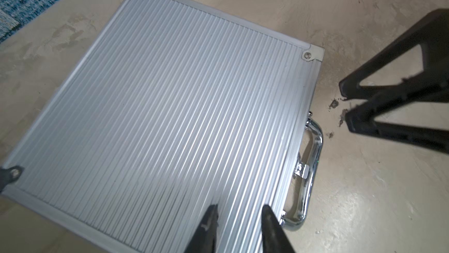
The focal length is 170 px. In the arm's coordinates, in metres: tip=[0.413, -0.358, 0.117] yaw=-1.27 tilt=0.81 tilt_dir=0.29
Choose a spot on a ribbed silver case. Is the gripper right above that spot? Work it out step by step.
Ribbed silver case: at (168, 130)
Where the gripper would land: (241, 205)
Offset right in the image ≈ -0.057 m
Offset up in the image ≈ 0.050 m
Image right, in the arm's axes = (cos(yaw), sin(yaw)) = (cos(-1.27), sin(-1.27)) = (0.296, -0.955)
Image up, in the arm's axes = (-sin(yaw), cos(yaw)) = (0.955, 0.296)
Move = offset right * image right + offset up * image up = -0.057 * (0.296, -0.955) + 0.050 * (0.955, 0.296) = (0.031, 0.069) m
Goal = tip + move = (0.413, -0.358) + (0.031, 0.069) = (0.444, -0.289) m
Distance to move = sqrt(0.031^2 + 0.069^2) = 0.076 m
Lined up (within 0.02 m)? 0.076 >= 0.02, so no
